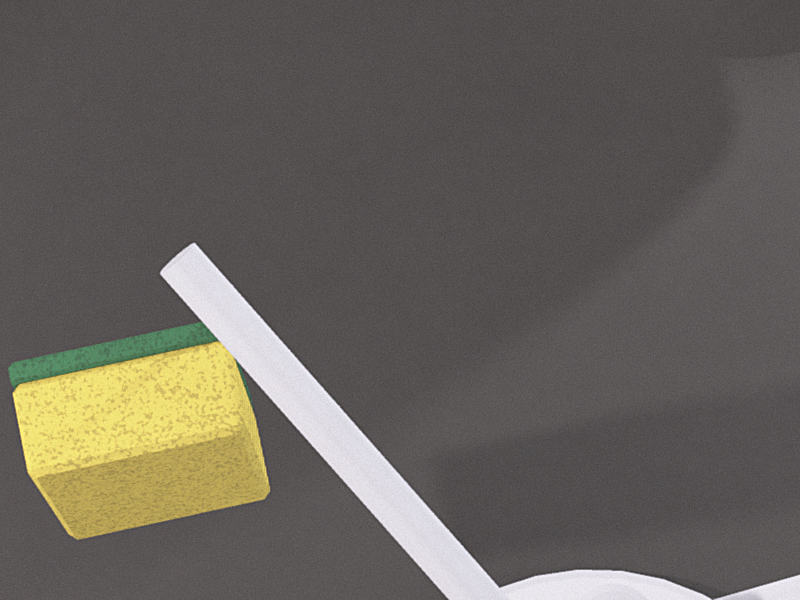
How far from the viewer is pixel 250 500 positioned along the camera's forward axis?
1067 mm

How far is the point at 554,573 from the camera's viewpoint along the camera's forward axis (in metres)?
1.17

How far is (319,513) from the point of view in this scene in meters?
1.19

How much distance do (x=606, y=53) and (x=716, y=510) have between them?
15.8cm

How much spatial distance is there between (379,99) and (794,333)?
0.16m

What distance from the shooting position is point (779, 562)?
46.37 inches

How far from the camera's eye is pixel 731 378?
119.4cm

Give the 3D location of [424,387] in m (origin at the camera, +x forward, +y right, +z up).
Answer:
(1.197, 0.008, -0.028)

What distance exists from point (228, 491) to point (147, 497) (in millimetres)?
26

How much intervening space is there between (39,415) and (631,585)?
25.3 cm

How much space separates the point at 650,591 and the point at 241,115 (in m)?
0.21

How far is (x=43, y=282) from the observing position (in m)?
1.21

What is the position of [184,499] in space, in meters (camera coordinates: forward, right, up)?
(1.047, -0.061, -0.057)

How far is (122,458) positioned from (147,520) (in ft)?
0.27

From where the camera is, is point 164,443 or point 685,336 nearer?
point 164,443

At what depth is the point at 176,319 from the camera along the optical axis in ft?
3.96

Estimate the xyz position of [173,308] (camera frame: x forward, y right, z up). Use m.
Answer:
(1.207, -0.074, -0.003)

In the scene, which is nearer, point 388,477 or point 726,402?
point 388,477

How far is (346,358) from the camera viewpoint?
3.939ft

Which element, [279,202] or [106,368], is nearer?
[106,368]

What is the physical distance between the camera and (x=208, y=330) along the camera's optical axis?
3.247 ft
